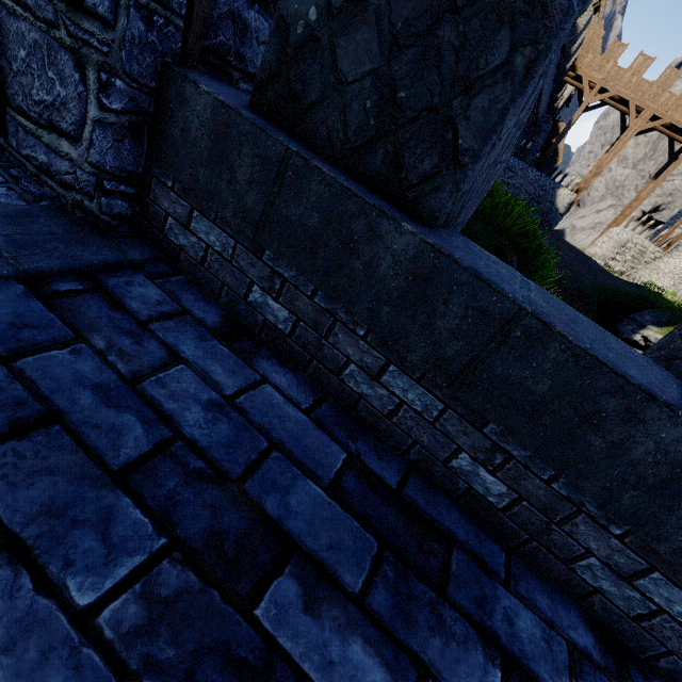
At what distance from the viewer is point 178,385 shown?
5.21 feet

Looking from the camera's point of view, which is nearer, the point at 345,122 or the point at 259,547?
the point at 259,547

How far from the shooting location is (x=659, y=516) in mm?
1461

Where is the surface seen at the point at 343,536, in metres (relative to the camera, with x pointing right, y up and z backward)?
(0.01, -0.81, -1.41)

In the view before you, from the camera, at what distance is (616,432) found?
1.43 m

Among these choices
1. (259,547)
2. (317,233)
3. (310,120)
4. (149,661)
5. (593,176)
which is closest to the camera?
(149,661)

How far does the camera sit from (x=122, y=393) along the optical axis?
143 cm

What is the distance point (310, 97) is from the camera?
6.06 ft

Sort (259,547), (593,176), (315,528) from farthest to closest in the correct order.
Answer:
(593,176)
(315,528)
(259,547)

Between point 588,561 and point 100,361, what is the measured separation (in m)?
2.48

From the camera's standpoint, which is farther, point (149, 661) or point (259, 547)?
point (259, 547)

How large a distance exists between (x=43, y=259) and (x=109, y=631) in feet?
5.58

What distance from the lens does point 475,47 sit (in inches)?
58.0

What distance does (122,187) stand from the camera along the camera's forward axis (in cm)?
214

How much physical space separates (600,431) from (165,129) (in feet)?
8.98

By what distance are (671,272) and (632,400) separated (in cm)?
3263

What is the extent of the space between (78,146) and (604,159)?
35917 millimetres

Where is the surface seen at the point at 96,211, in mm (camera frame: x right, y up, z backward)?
(-1516, 802, -2113)

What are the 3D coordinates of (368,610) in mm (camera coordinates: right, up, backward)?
(102, -1009, -1279)

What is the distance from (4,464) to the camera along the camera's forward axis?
1.08 m

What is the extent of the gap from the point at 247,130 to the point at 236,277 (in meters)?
0.80

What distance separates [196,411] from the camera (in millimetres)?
1530

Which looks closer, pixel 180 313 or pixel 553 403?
pixel 553 403
